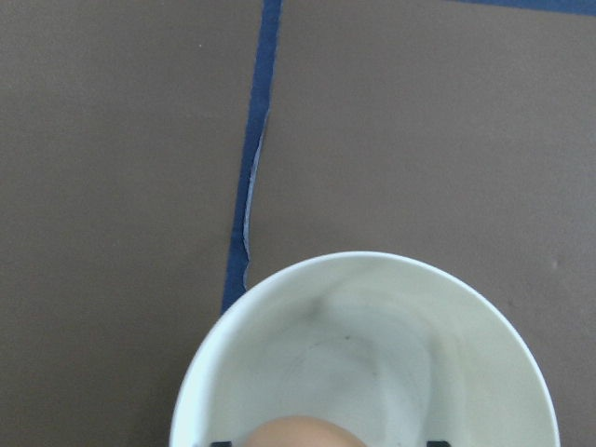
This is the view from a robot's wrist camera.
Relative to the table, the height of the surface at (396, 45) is 0.0 cm.
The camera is 19.2 cm above the table.
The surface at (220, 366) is 1.6 cm above the table.
